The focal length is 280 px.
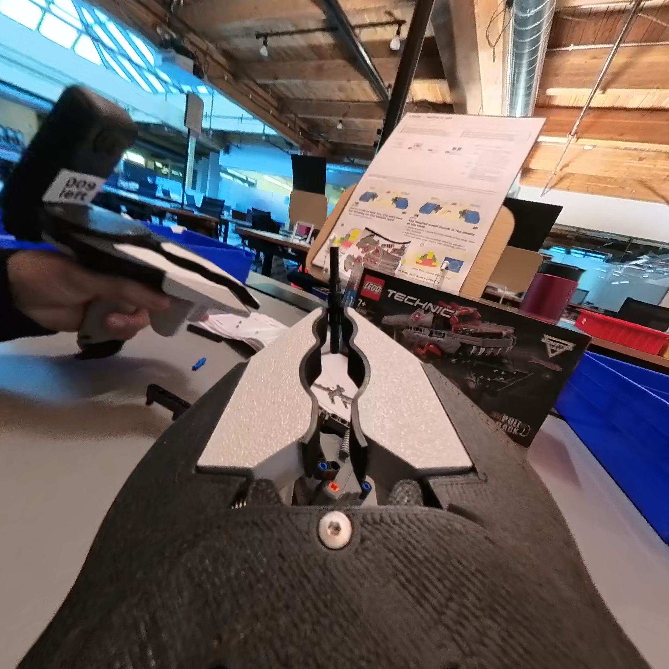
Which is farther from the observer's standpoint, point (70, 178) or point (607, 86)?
point (607, 86)

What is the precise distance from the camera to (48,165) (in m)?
0.192

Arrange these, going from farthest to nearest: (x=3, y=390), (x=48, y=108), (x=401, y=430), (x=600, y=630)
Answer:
(x=48, y=108) → (x=3, y=390) → (x=401, y=430) → (x=600, y=630)

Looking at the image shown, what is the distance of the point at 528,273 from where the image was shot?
57.82 inches

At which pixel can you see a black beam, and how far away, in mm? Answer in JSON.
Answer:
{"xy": [333, 289], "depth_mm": 141}

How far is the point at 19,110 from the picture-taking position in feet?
14.089

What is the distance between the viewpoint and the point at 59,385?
0.229 meters

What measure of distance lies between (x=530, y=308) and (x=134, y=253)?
0.542m

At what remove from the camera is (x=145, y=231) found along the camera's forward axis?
246 millimetres

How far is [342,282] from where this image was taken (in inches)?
20.52

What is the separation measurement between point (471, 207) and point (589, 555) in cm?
48.6

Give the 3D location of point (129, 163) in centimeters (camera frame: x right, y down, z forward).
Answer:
(-360.8, -301.3, 493.9)

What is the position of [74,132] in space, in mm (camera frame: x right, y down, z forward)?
(-171, -133, 185)

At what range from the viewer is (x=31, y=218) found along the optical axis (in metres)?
0.204

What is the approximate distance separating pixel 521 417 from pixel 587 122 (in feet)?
18.962

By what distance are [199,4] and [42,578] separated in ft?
20.785

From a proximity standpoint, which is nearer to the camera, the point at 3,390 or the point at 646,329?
the point at 3,390

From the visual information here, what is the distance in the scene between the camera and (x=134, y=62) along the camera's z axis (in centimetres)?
471.7
